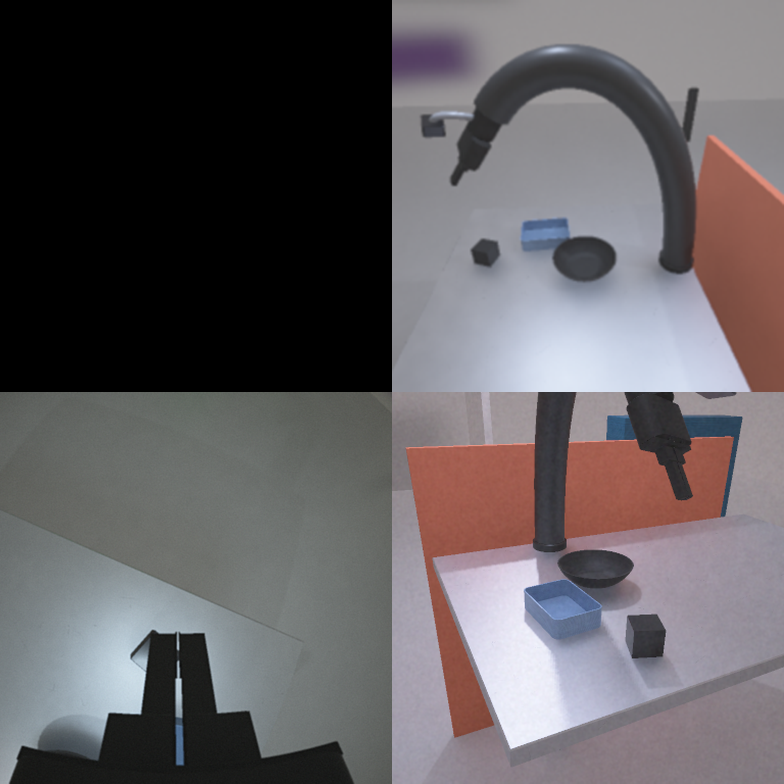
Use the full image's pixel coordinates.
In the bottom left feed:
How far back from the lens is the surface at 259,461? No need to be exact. 137 centimetres
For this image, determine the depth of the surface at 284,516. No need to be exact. 134 centimetres
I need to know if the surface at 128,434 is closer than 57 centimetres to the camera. Nope
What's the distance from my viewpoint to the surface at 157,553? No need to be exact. 111 centimetres
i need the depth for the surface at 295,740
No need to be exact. 116 centimetres
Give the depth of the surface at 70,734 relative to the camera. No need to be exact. 31 centimetres
